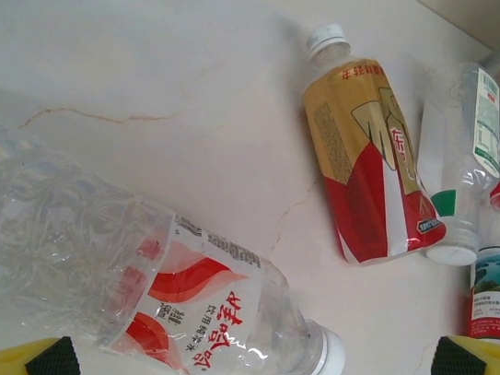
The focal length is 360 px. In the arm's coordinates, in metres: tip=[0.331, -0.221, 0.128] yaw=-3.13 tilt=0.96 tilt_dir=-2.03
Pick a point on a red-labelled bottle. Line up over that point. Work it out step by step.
Red-labelled bottle: pixel (200, 313)
Where the gripper would land: (172, 358)
Gap right in the image ≈ 0.006 m
Gap up in the image ≈ 0.016 m
Image right, in the arm's axes = (cos(yaw), sin(yaw)) = (cos(-3.13), sin(-3.13)) = (-1.000, -0.012)
Image up, in the arm's axes = (-sin(yaw), cos(yaw)) = (0.012, -1.000)
Move = gap right · image right + gap up · image up = 0.006 · (-1.000, -0.012) + 0.016 · (0.012, -1.000) = (-0.006, -0.016) m
Target = tip + move = (0.331, -0.221) + (-0.006, -0.016) = (0.325, -0.237) m
Distance to move = √((-0.006)² + (-0.016)²) = 0.017 m
Already lined up (within 0.02 m)? 0.017 < 0.02, so yes
